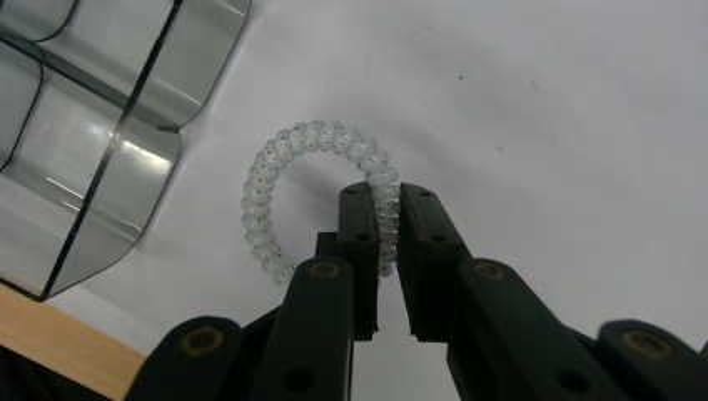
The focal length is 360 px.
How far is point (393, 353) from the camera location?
0.157m

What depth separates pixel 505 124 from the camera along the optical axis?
142 mm

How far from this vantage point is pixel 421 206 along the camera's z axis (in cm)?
9.1

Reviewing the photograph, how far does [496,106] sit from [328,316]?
0.383 feet

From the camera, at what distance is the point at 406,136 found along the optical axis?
0.143 m

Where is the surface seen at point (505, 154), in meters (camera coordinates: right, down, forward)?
(0.061, -0.019, 0.144)

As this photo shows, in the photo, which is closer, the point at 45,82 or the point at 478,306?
the point at 478,306

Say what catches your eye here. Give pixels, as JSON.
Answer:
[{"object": "pale spiral hair tie", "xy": [284, 157]}]

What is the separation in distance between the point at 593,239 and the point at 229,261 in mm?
151

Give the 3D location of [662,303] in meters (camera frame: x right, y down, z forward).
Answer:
(0.131, 0.043, 0.152)

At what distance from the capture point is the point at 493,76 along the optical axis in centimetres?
13.9

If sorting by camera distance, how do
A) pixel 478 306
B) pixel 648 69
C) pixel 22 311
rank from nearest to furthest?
pixel 478 306 → pixel 648 69 → pixel 22 311

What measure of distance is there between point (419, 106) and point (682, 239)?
0.121m

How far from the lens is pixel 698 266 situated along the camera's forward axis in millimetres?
149

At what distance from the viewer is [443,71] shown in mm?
139

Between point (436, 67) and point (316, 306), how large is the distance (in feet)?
0.367

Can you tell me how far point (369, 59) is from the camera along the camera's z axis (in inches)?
5.48

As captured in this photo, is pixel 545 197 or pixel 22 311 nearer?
pixel 545 197
